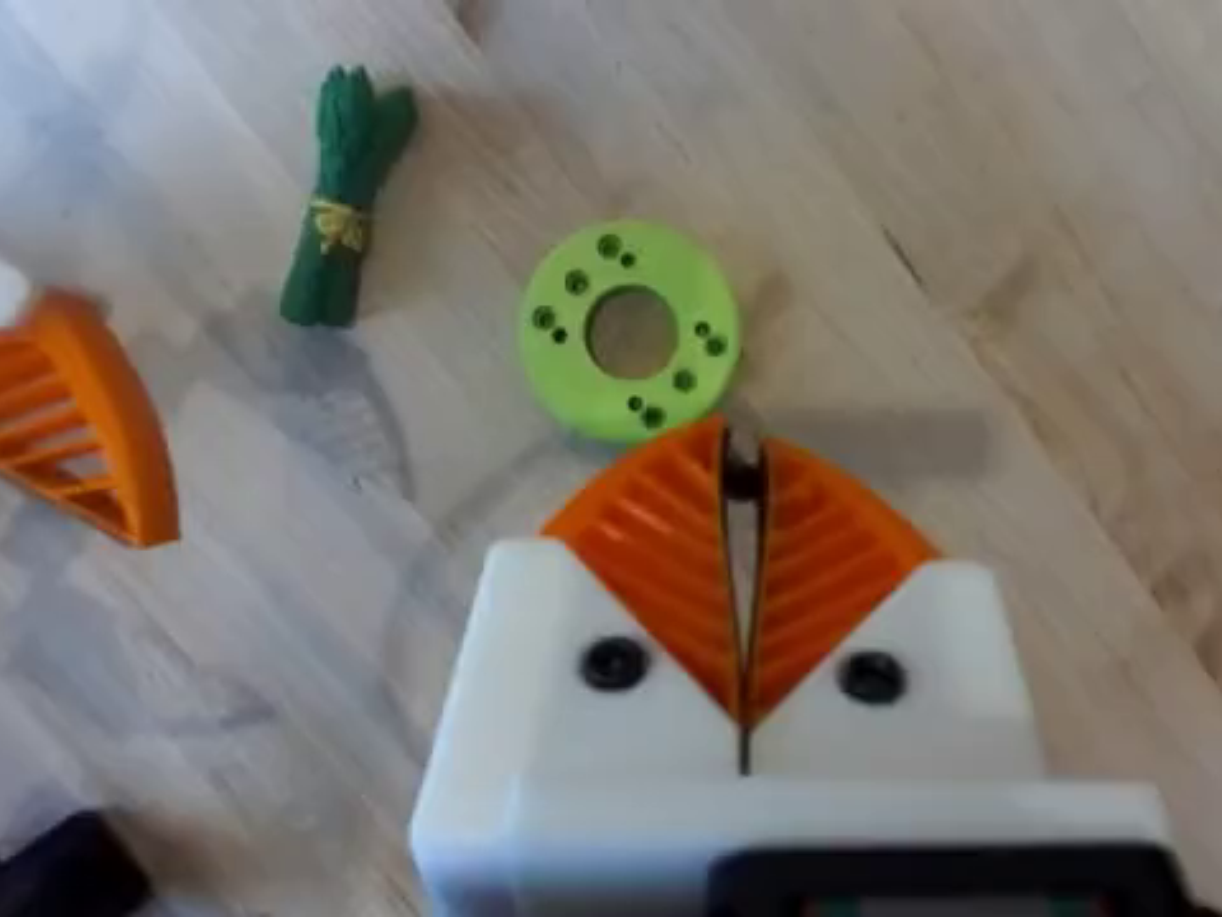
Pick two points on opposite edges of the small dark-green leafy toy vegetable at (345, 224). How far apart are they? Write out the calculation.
True span ≈ 9.6 cm
Opposite edges: (327, 327), (372, 82)
Apparent span = sqrt((372 - 327)^2 + (327 - 82)^2) = 249 px
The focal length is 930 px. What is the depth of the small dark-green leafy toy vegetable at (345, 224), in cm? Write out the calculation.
Distance from the camera = focal length * true span / apparent span = 930 * 9.6 / 249 = 35.9 cm
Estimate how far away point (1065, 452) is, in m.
0.409
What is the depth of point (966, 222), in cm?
40.0
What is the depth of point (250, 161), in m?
0.375
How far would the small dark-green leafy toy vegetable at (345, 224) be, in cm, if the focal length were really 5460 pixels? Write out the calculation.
Distance from the camera = focal length * true span / apparent span = 5460 * 9.6 / 249 = 210.5 cm
